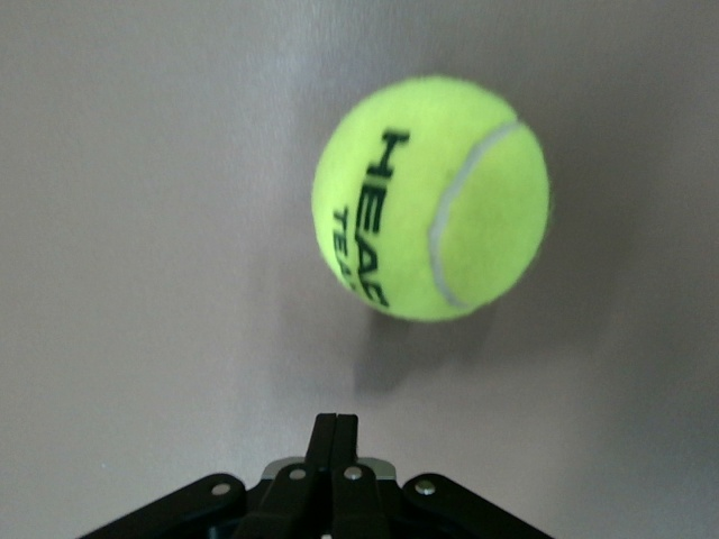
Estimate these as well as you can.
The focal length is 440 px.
Planning a pinch grasp on the tennis ball at <433, 198>: how wide is it in millimeters? Just the number.
=> 68
The tennis ball at <433, 198> is how far from the camera in millimeters? Just the number.
=> 111
